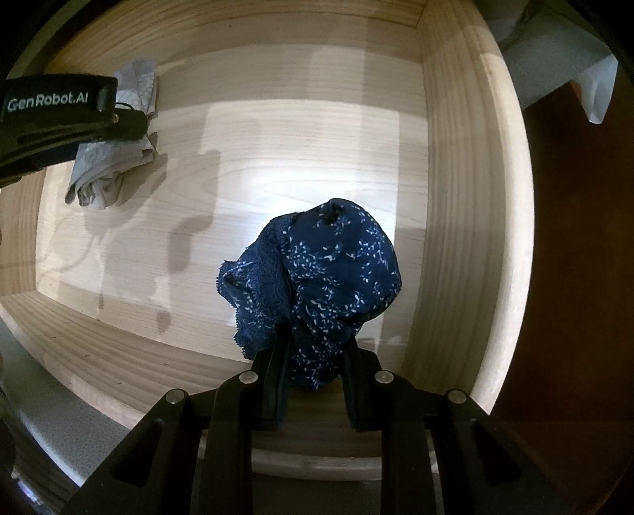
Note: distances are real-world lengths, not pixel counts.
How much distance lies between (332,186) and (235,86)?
0.347 feet

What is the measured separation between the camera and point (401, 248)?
0.15 m

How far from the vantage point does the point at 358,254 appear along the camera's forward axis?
89 millimetres

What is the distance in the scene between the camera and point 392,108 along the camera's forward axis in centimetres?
13.7

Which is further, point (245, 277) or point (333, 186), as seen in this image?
point (333, 186)

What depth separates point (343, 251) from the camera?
89 mm

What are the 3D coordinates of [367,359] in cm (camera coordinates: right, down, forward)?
(2.0, 3.5, 8.5)

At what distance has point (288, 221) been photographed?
9.7 cm

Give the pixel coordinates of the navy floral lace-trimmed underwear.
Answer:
(329, 273)

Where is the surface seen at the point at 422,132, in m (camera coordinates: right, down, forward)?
(0.075, -0.093, 0.139)

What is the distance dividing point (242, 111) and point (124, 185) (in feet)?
0.37

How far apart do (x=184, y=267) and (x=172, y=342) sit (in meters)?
0.06

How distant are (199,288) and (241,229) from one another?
5.0cm

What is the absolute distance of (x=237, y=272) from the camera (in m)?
0.10

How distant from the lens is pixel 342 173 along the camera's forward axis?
143 millimetres

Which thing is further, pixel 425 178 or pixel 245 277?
pixel 425 178

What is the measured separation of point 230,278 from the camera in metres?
0.10
